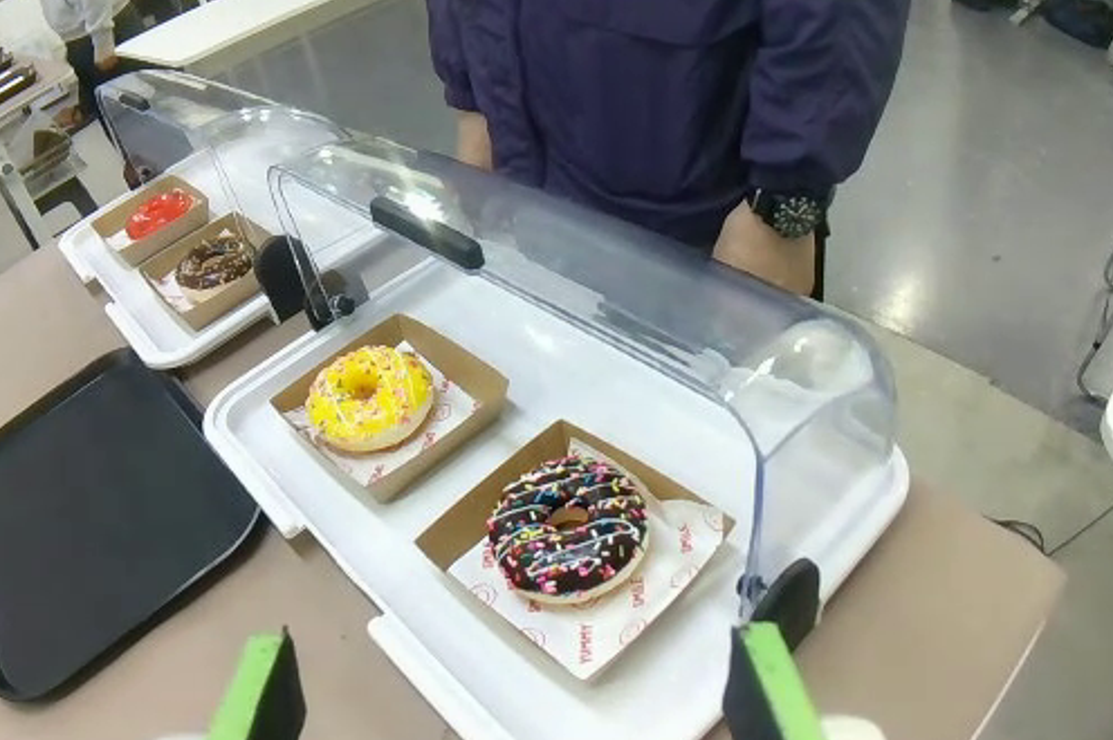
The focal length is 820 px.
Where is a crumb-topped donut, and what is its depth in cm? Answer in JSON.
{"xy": [566, 525], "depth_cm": 45.8}
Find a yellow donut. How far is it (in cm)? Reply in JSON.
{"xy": [369, 402], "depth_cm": 56.6}
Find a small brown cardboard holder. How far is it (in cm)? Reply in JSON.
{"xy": [393, 469], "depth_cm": 54.4}
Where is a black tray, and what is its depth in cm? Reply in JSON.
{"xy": [93, 512], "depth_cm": 62.3}
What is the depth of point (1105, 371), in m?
1.312
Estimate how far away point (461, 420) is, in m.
0.552
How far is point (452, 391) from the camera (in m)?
0.582
